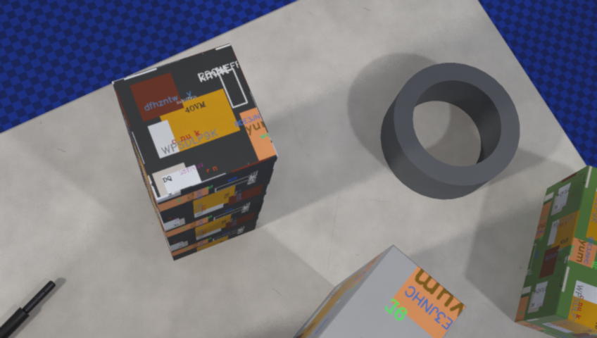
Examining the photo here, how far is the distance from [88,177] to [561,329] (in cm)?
40.3

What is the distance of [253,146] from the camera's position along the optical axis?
40.7cm

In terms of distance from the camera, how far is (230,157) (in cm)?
40.3

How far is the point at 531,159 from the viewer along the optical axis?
65.7 cm

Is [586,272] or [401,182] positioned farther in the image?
[401,182]

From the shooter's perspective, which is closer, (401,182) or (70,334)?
(70,334)

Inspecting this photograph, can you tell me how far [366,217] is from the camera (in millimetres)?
624

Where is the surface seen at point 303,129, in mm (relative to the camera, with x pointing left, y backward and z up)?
(-4, -639, 35)

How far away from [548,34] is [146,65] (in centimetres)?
82.4

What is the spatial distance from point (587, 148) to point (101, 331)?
1158 millimetres

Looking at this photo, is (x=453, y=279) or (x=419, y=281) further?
(x=453, y=279)

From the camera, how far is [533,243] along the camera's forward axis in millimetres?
635

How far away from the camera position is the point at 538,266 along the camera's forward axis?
0.606m

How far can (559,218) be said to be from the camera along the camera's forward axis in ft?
1.964

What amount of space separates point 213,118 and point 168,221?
0.081 metres

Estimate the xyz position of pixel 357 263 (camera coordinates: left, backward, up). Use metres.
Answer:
(-0.049, -0.612, -0.079)

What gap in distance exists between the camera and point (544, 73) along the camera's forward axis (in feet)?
4.888
